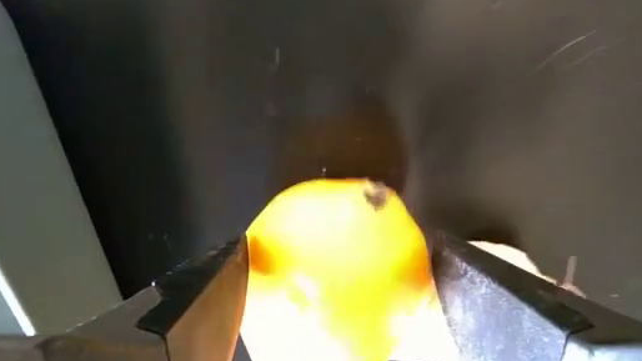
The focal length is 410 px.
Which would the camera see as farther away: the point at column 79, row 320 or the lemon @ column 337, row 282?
the point at column 79, row 320
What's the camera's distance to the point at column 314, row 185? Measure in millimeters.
103 millimeters
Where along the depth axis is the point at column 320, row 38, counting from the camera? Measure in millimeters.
107 millimeters
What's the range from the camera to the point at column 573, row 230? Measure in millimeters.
127 millimeters
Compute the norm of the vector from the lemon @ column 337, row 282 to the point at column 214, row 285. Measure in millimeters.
31 millimeters
